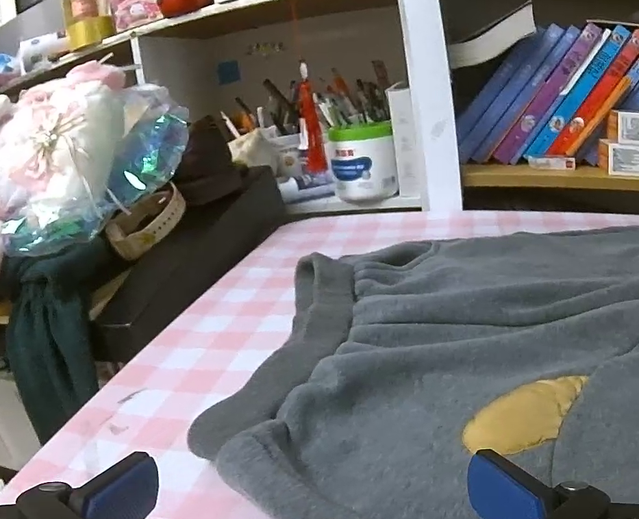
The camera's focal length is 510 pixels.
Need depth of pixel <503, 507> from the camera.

108 millimetres.

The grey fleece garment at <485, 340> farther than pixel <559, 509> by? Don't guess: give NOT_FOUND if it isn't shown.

183 millimetres.

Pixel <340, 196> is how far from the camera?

702 millimetres.

